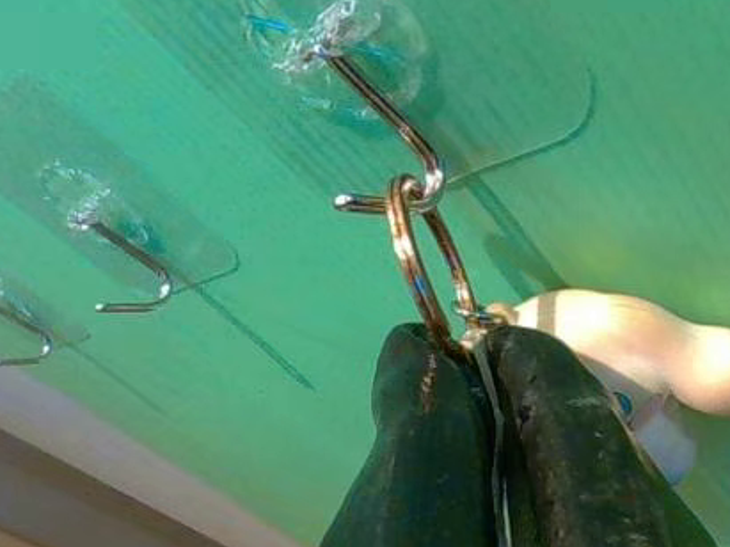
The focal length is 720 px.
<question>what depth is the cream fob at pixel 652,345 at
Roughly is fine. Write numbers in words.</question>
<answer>eleven centimetres</answer>
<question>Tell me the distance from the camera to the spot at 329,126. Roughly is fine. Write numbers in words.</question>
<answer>twelve centimetres</answer>
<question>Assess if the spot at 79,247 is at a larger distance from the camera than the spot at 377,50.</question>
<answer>yes</answer>
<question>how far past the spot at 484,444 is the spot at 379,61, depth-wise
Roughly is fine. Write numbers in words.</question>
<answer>three centimetres</answer>
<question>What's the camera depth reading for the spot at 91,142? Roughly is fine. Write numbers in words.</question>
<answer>sixteen centimetres</answer>
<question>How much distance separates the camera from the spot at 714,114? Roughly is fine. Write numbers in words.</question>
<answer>nine centimetres</answer>
